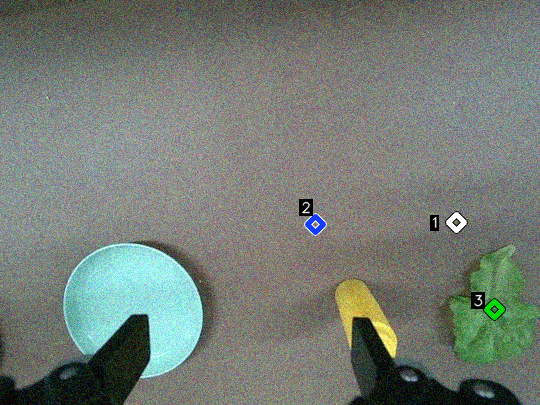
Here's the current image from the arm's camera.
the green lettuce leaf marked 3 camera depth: 45.8 centimetres
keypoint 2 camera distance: 47.2 centimetres
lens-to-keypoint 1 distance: 45.8 centimetres
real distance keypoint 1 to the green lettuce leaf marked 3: 12.9 centimetres
